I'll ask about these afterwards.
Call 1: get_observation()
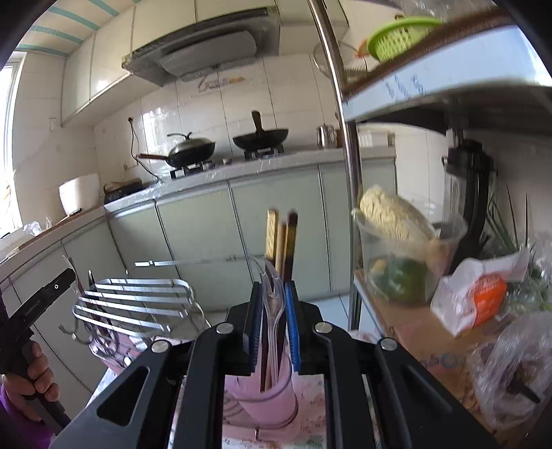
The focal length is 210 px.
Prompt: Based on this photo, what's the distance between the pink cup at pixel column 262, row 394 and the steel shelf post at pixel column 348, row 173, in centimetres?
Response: Around 43.0 cm.

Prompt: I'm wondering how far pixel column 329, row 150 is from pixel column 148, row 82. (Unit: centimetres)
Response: About 129.6 cm, straight-line.

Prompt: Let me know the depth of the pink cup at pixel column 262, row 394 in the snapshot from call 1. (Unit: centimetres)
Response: I'd estimate 13.3 cm.

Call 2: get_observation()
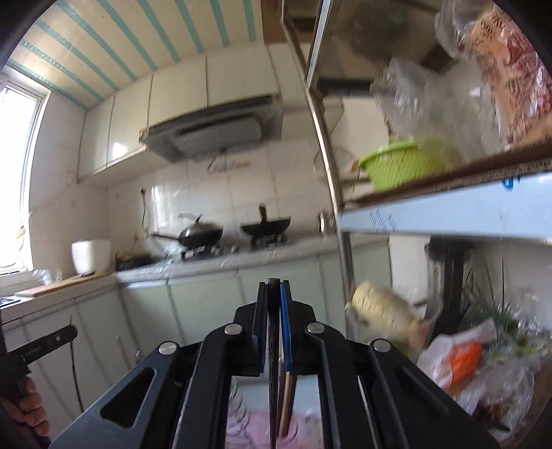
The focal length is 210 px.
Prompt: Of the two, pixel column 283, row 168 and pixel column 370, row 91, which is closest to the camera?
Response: I'd say pixel column 370, row 91.

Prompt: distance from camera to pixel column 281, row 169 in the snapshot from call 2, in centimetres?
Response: Maybe 154.4 cm.

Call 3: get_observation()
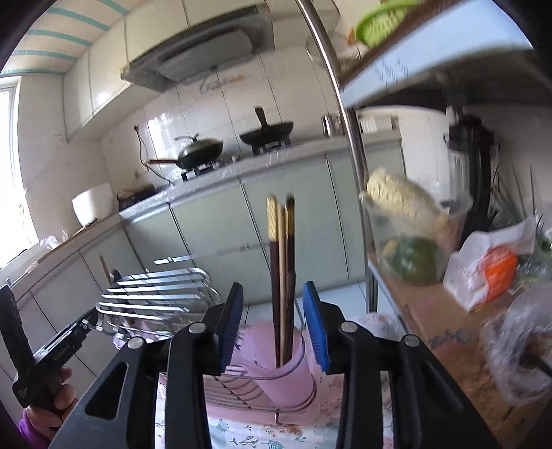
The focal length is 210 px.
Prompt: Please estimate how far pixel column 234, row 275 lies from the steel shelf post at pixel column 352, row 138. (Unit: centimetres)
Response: Looks like 91.3 cm.

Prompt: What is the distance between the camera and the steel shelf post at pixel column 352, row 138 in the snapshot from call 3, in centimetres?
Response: About 40.7 cm.

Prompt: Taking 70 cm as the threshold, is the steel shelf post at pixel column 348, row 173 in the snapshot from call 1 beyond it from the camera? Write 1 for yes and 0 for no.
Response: 0

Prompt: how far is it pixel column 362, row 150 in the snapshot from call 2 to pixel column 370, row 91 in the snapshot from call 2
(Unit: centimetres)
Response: Straight line: 59.3 cm.

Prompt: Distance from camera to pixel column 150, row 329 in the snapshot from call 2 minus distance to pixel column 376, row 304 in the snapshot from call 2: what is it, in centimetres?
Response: Pixel column 150, row 329 in the snapshot from call 2 sits 55.9 cm further back.

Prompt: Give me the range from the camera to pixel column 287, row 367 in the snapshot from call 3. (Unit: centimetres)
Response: Looks like 15.3 cm.

